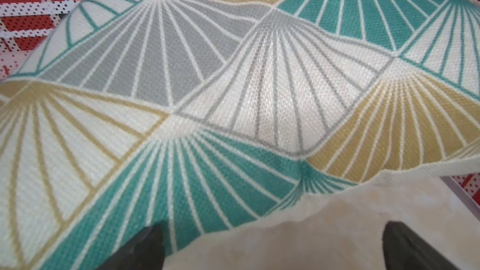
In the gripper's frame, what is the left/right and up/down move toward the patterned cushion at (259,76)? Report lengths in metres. 0.005 m left, 0.049 m up.
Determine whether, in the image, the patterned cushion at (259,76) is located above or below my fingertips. Above.
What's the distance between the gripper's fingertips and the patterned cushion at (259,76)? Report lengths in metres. Around 0.071 m.
